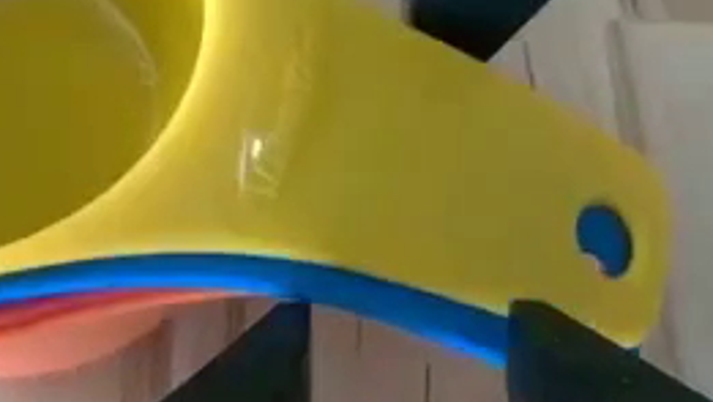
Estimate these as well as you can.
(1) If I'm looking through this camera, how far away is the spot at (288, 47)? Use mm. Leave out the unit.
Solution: 110
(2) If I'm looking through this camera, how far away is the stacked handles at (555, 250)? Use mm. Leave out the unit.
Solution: 115
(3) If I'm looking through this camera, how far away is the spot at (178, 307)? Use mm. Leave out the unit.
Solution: 161
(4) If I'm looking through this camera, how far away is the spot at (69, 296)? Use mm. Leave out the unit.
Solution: 101
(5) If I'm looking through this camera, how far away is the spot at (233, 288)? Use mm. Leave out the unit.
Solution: 103
